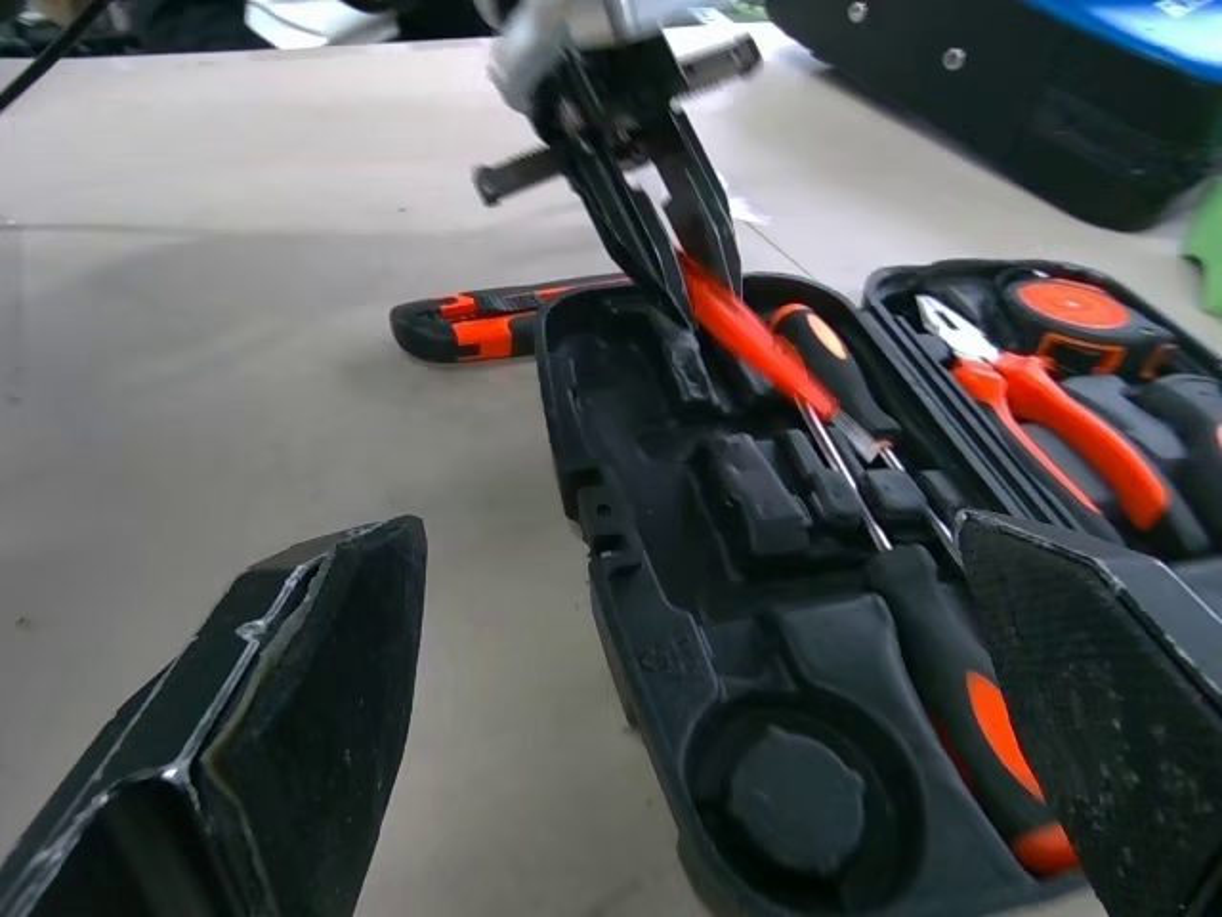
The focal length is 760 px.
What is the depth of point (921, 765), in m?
0.184
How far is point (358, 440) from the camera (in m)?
0.272
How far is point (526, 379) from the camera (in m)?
0.302
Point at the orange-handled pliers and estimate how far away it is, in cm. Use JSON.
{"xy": [1012, 383], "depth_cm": 29.3}
